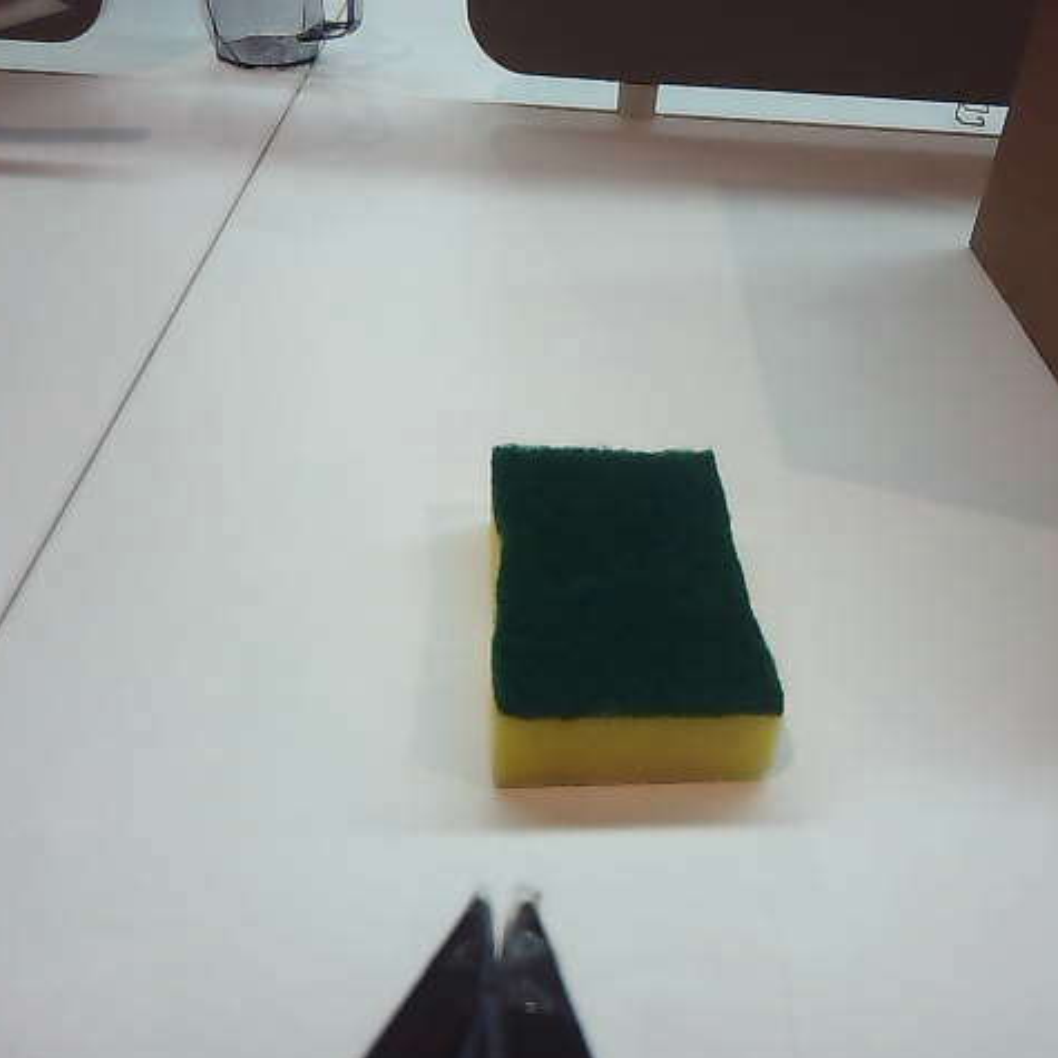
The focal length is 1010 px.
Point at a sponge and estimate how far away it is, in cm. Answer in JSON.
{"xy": [631, 662], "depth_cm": 24.5}
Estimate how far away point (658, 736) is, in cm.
24.2
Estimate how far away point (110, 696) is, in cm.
26.2
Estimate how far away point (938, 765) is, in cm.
26.3
